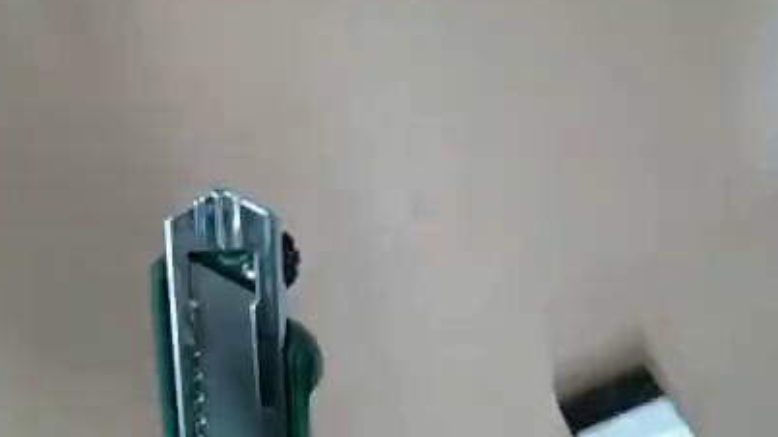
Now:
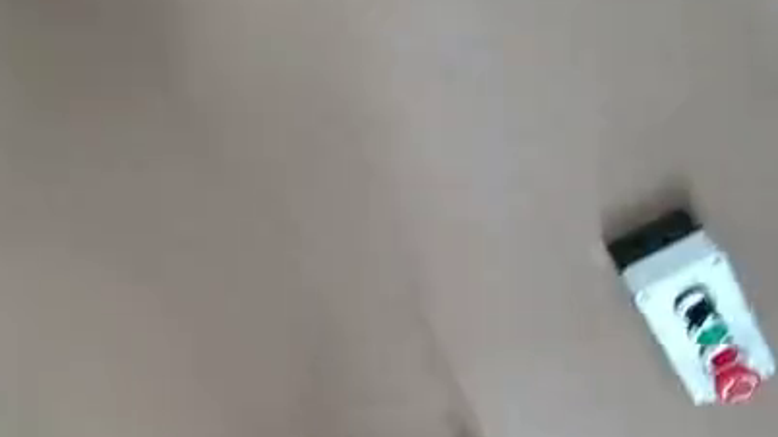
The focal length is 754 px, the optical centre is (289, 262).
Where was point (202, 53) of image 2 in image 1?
[100, 158]
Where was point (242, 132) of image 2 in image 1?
[145, 251]
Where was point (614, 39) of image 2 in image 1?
[578, 181]
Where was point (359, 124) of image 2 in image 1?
hidden
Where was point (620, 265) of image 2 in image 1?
[573, 430]
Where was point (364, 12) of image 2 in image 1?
[295, 128]
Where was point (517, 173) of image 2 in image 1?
[462, 318]
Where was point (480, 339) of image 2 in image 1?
out of view
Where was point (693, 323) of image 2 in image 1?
out of view
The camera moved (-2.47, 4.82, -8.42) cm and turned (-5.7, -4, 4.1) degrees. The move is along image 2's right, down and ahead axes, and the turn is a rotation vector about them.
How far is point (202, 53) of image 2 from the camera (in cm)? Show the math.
Same point in image 1: (100, 158)
Lens distortion: small
Without the rotation = (100, 158) rotated by (5.7, 4, -4.1) degrees = (143, 95)
Parallax in x = 143 - 202 = -59 px
Pixels from centre = 143 - 289 = -146 px
Depth = (focal length * move right - pixels from centre * move ahead) / parallax = (754 * (-2.47) - (-146) * (-8.42)) / (-59) = (-1862.38 - 1229.32) / (-59) = -3091.7 / (-59) = 52.4 cm
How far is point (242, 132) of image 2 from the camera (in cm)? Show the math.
Same point in image 1: (145, 251)
Lens distortion: small
Without the rotation = (145, 251) rotated by (5.7, 4, -4.1) degrees = (195, 185)
Parallax in y = 185 - 132 = 53 px
Pixels from centre = 185 - 262 = -77 px
Depth = (focal length * move down - pixels from centre * move ahead) / parallax = (754 * 4.82 - (-77) * (-8.42)) / 53 = (3634.28 - 648.34) / 53 = 2985.94 / 53 = 56.3 cm
